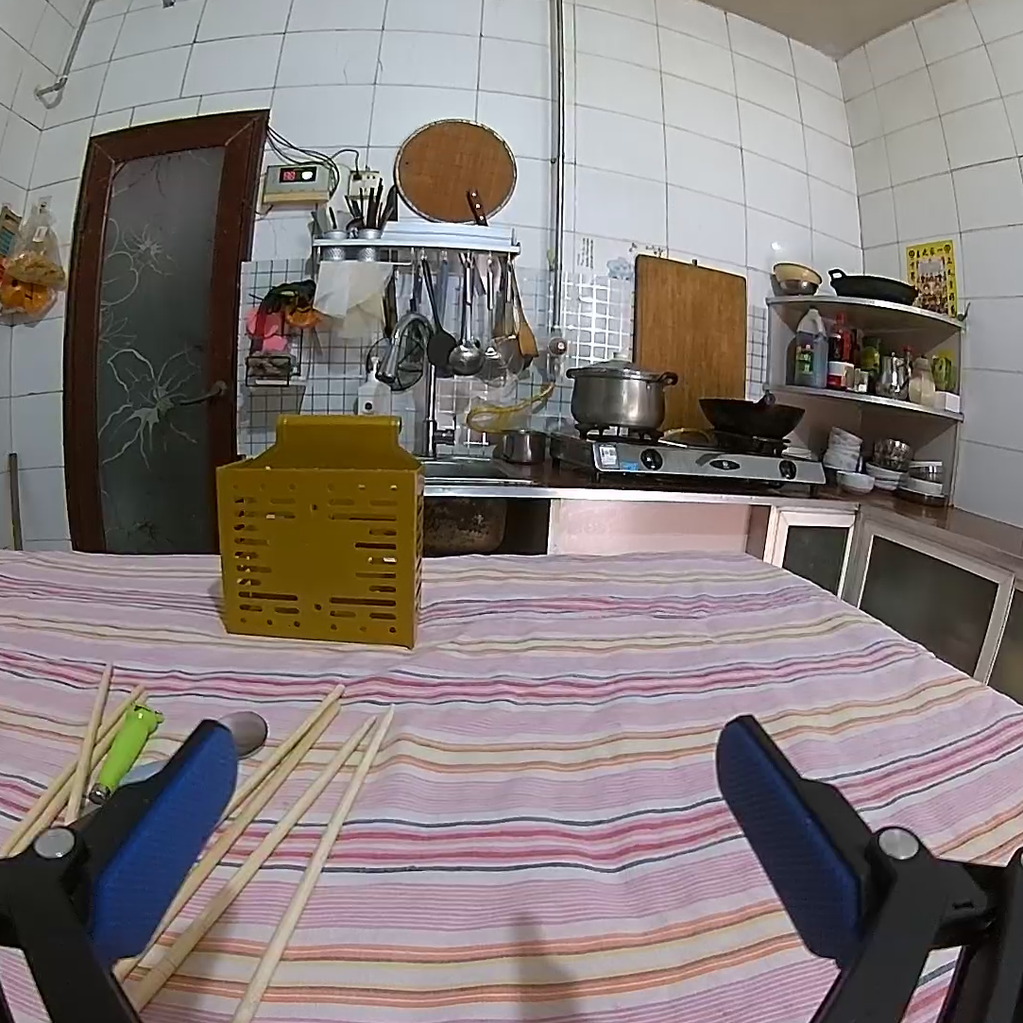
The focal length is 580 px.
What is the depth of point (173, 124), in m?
1.321
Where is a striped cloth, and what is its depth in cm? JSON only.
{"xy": [547, 946], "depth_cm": 17.0}
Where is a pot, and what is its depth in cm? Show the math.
Position in the image: (615, 392)
Edge pixels: (573, 392), (664, 396)
Apparent size = √((664 − 573)² + (396 − 392)²) = 91 px
Real size ≈ 23.0 cm
Depth = focal length × real size / apparent size = 580 × 23.0 / 91 = 146.6 cm
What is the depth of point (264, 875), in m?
0.195
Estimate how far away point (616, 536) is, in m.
1.303
